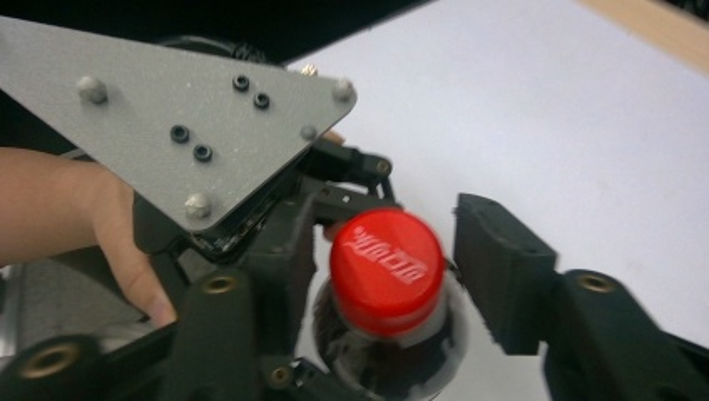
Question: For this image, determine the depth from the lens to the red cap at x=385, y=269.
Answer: 8.6 centimeters

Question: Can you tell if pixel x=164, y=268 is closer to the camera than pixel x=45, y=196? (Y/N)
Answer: Y

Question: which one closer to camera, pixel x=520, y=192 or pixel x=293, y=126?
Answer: pixel x=293, y=126

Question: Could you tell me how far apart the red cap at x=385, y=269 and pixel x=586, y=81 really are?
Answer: 41.5 centimeters

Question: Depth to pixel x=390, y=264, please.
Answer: 8.7 centimeters

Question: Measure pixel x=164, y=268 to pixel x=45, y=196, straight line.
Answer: 15.6 centimeters

